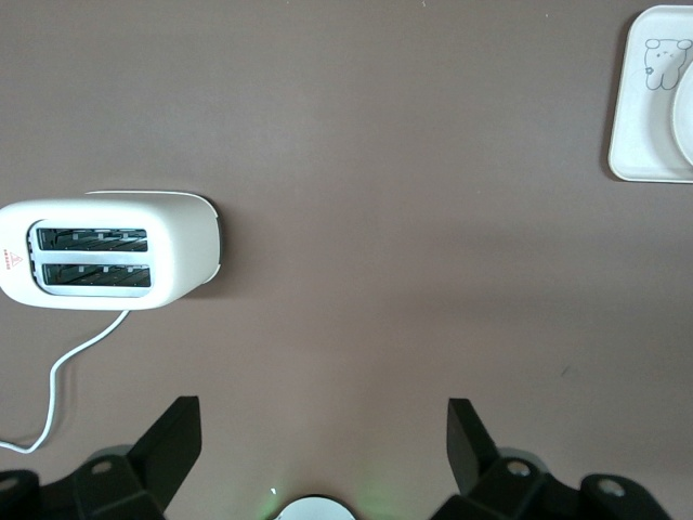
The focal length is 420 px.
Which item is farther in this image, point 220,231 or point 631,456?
point 631,456

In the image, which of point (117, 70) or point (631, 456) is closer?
point (117, 70)

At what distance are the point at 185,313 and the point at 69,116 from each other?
0.332 metres

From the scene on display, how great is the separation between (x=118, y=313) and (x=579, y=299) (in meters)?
0.718

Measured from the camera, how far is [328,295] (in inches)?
25.41

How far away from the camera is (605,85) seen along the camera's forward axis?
56.8 centimetres

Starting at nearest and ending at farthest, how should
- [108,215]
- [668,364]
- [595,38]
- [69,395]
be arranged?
[108,215]
[595,38]
[668,364]
[69,395]

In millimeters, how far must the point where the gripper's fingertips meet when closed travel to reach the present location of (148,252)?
389

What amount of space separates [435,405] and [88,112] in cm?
68.9

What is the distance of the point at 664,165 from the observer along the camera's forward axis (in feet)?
1.913

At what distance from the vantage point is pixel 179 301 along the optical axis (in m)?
0.657

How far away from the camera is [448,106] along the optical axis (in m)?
0.582

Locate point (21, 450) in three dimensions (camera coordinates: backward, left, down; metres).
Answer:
(-0.718, 0.566, 0.319)

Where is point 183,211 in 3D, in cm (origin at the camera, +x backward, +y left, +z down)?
(-52.6, 20.9, -6.6)

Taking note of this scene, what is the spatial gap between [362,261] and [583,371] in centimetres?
38.9

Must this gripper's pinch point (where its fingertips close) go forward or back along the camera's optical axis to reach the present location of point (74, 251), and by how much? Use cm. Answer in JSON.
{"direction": "forward", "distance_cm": 32.4}

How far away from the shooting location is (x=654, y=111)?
566 millimetres

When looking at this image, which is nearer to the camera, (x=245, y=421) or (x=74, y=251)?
(x=74, y=251)

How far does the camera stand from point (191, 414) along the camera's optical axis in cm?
14.5

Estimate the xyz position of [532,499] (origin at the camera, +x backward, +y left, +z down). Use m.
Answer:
(-0.094, -0.041, 0.053)

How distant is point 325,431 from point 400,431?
12.4 cm

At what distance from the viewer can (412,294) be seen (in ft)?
2.100

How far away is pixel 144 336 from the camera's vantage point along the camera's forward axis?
672mm

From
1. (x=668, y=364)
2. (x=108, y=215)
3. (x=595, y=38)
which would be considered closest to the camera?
(x=108, y=215)

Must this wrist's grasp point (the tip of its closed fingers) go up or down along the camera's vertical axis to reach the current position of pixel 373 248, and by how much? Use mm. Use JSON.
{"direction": "up", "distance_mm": 86}

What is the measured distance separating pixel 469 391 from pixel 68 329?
0.654 m

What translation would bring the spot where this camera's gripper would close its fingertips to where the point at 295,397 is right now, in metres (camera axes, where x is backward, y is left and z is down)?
(-0.519, 0.079, 0.154)
